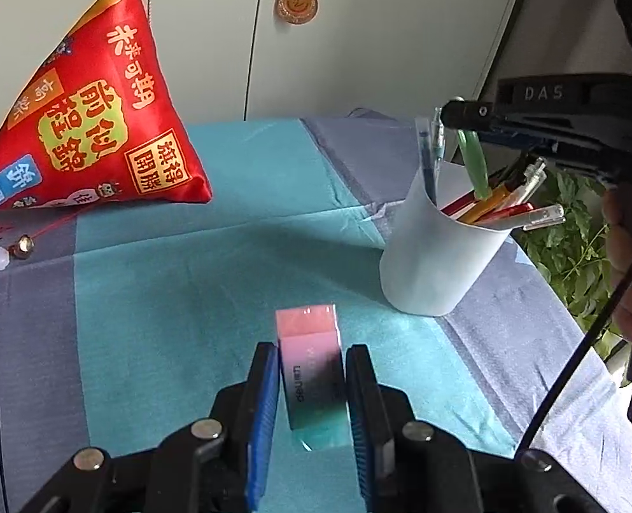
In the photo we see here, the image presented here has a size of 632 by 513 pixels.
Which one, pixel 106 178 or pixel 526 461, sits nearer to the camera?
pixel 526 461

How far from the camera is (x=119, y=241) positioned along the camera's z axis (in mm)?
274

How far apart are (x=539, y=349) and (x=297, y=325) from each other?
0.255 metres

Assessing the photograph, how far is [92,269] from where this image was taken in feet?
0.823

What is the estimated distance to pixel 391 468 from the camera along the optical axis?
0.223ft

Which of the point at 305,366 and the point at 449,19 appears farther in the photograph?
the point at 449,19

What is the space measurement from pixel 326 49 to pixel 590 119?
57.4 cm

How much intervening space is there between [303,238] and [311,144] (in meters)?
0.149

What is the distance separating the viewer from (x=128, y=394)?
7.89 inches

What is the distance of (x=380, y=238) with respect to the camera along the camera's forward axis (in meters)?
0.331

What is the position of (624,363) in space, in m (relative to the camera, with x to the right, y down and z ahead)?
(0.647, 0.224, 0.607)

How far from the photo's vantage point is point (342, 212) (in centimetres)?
34.2

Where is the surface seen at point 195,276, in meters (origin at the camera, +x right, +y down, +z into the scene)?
(-0.086, 0.014, 0.267)

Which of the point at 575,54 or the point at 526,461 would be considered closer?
the point at 526,461

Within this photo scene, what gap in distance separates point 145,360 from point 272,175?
0.212m

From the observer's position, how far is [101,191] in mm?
263

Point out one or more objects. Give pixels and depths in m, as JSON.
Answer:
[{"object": "red pyramid-shaped cushion", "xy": [93, 110], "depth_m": 0.221}, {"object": "blue tablecloth", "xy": [163, 300], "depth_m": 0.249}, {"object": "medal", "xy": [296, 2], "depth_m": 0.498}, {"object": "green pen", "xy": [473, 164], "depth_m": 0.220}, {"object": "white pen cup", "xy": [433, 256], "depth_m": 0.240}, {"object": "pink-to-green eraser", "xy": [312, 370], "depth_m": 0.117}]

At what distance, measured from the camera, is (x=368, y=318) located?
0.896ft
